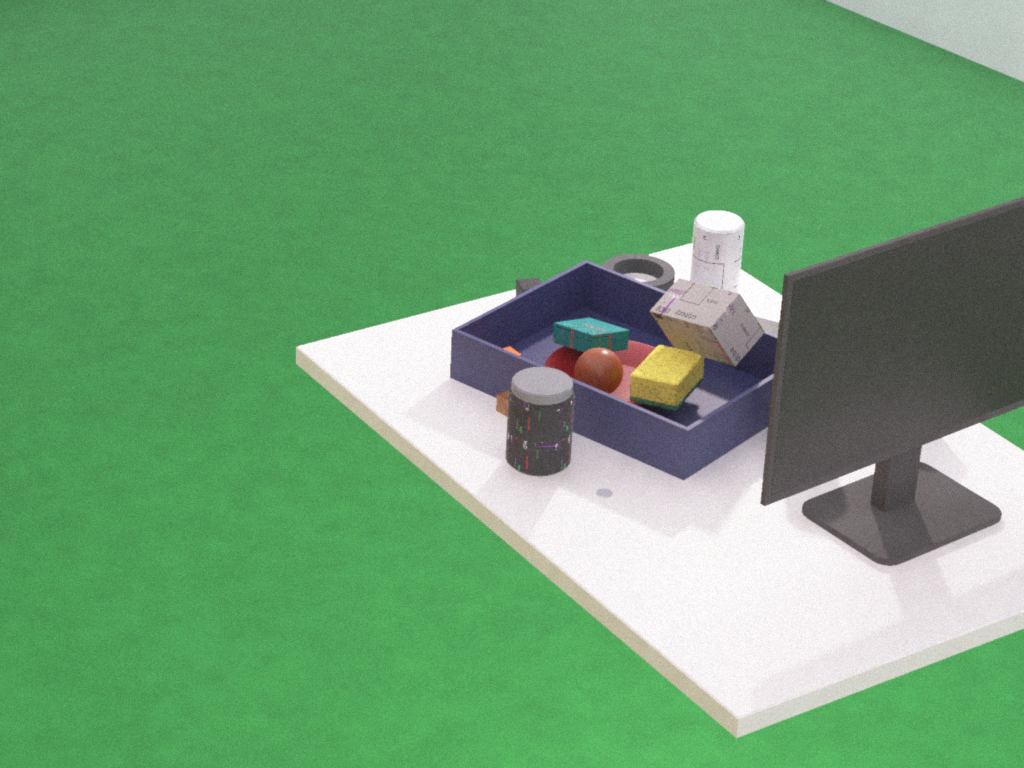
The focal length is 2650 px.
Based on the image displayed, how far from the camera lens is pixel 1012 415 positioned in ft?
17.382

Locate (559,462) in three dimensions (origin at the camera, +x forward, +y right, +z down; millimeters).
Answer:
(3436, 62, 102)

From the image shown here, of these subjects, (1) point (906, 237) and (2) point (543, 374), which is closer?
(1) point (906, 237)

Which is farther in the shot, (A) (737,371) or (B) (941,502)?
(A) (737,371)

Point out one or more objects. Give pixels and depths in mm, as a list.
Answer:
- box (707, 321): 3531 mm
- can (717, 250): 3873 mm

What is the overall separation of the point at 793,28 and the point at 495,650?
3.070 metres

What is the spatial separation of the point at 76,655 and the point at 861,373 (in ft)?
5.707

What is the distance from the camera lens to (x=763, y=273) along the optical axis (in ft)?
19.058

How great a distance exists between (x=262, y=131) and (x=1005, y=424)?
2041 millimetres

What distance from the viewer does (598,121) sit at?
650.5 centimetres

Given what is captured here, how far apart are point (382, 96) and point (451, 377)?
118.67 inches

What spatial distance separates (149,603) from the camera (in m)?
4.579

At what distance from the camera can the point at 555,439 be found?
3.414 m

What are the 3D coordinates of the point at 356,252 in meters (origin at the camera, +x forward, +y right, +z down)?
(5.812, -0.341, -0.288)

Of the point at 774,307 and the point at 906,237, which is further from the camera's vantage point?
the point at 774,307

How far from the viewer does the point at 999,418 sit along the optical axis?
5.285 meters

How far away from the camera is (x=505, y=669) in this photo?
445.3 cm

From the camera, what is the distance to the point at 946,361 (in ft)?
10.870
